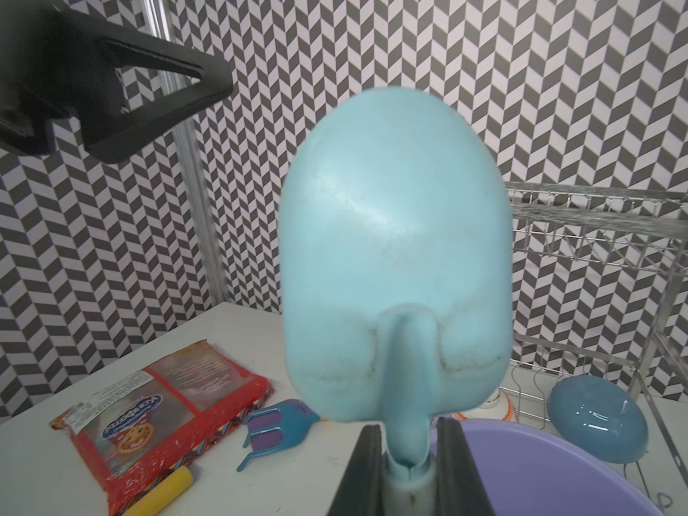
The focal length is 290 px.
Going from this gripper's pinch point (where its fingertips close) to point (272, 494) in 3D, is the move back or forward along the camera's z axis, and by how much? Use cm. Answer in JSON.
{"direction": "forward", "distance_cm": 26.7}

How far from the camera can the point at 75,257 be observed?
2.107 feet

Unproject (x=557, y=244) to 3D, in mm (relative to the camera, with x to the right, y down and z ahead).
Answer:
(370, -22, 448)

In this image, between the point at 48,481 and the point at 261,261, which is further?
the point at 261,261

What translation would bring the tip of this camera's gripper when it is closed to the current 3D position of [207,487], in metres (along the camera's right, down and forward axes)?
(-0.182, 0.213, 0.285)

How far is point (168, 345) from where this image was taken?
0.681 meters

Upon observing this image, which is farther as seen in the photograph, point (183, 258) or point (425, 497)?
point (183, 258)

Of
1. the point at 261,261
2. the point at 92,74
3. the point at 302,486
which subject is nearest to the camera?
the point at 92,74

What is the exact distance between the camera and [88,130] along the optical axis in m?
0.180

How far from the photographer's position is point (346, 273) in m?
0.068

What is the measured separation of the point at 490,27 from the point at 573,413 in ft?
1.687

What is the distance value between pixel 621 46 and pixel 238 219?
76.6cm

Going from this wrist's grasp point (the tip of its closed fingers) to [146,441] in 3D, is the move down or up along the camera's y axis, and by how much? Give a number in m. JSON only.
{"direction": "down", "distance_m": 0.170}

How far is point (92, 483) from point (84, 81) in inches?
17.81

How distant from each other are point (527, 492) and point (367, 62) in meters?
0.570

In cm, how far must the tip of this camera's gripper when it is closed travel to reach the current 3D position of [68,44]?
23.4

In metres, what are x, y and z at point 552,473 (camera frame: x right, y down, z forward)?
(0.163, 0.158, 0.198)

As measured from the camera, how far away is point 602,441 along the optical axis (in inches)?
11.30

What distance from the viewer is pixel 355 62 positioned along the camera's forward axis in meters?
0.500

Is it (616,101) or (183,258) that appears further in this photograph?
(183,258)

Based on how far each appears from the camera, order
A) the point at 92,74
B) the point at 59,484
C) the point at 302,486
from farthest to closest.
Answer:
the point at 59,484 > the point at 302,486 > the point at 92,74

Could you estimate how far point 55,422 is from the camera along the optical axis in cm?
48.1

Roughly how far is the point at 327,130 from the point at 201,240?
839 millimetres

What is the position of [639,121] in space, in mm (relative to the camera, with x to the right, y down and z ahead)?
(419, -182, 357)

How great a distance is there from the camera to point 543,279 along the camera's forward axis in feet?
1.555

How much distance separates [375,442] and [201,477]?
16.97 inches

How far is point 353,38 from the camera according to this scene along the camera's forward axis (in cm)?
48.9
